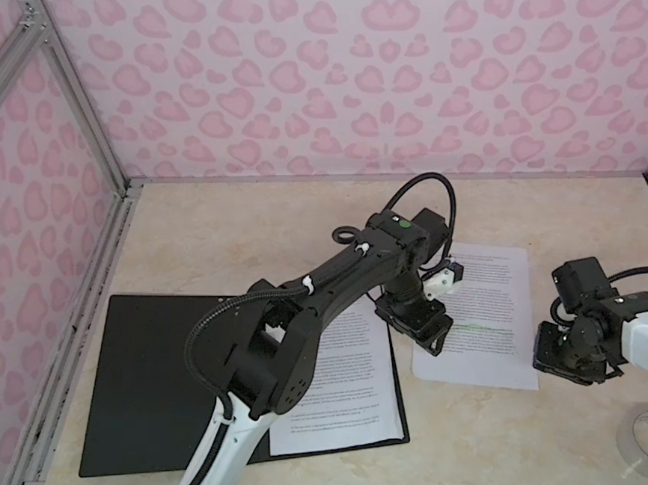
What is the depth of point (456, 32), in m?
1.008
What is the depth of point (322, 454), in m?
0.857
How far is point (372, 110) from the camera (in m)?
1.138
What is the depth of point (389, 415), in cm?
88.8
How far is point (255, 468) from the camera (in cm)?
84.5
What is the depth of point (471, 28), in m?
1.000
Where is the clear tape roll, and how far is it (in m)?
(644, 449), 0.822 m
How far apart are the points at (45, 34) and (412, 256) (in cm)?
72.5
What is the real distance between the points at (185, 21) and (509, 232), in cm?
73.1
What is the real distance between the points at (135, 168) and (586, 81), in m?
0.960
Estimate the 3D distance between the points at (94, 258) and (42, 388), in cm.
27.6
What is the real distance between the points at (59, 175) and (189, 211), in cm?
25.3
